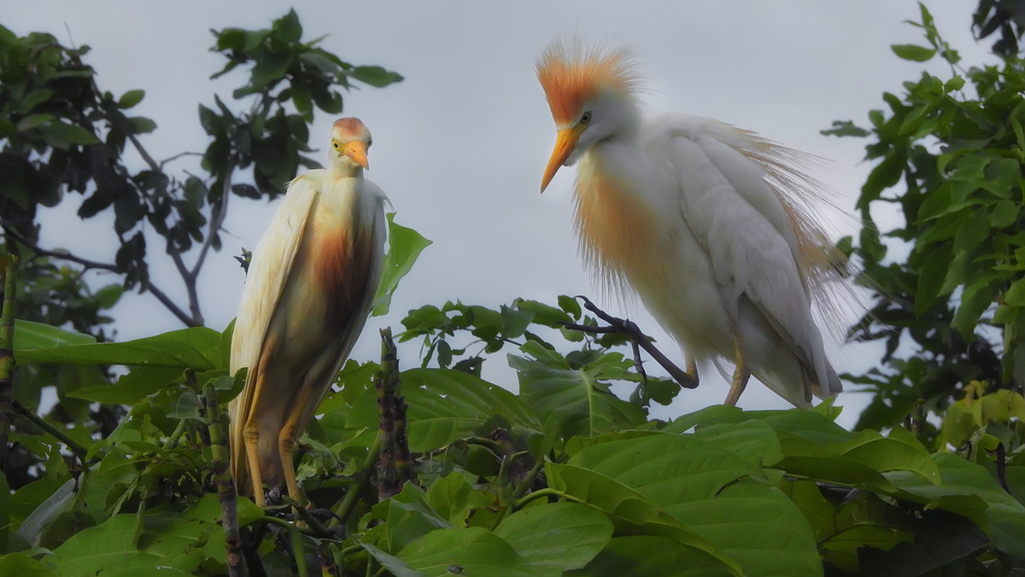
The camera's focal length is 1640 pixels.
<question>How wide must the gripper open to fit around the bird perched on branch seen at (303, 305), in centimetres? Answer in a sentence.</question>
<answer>Width-wise, the bird perched on branch seen at (303, 305) comes in at 14.5 centimetres.</answer>
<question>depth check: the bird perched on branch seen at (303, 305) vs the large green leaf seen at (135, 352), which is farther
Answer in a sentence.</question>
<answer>Depth comparison of the bird perched on branch seen at (303, 305) and the large green leaf seen at (135, 352): the farther is the bird perched on branch.</answer>
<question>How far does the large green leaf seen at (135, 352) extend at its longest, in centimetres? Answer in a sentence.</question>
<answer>Measured end to end, the large green leaf seen at (135, 352) is approximately 19.7 centimetres.</answer>
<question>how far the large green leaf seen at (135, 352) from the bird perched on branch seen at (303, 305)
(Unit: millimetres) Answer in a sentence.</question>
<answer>The vector from the large green leaf seen at (135, 352) to the bird perched on branch seen at (303, 305) has a length of 399 millimetres.</answer>
